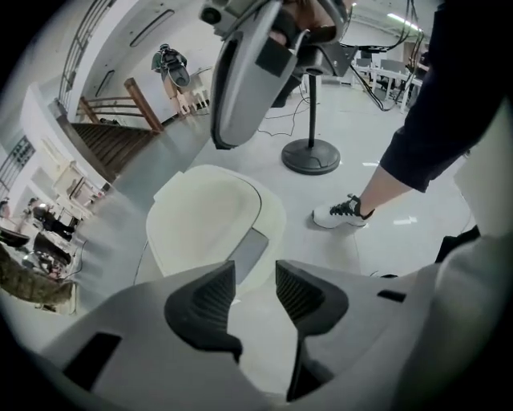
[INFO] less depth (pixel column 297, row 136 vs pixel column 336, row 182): pixel column 336, row 182
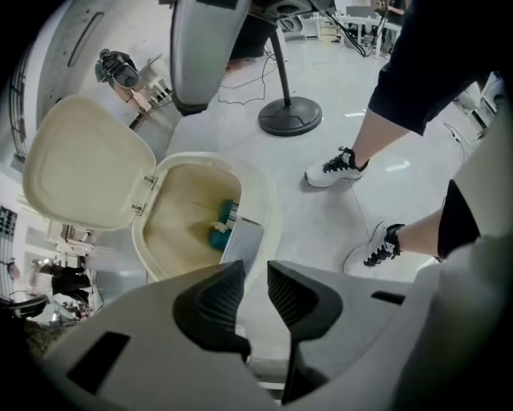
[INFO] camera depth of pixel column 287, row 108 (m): 0.550
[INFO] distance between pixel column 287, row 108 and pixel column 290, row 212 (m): 0.569
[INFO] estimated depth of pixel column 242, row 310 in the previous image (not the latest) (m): 0.331
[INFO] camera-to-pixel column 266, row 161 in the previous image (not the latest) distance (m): 0.701
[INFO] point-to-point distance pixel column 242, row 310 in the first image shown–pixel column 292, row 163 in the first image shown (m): 0.693
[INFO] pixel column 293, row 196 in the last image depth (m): 0.425
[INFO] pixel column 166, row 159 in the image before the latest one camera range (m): 0.901
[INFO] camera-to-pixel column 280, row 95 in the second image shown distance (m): 0.683
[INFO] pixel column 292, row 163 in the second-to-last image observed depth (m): 0.622
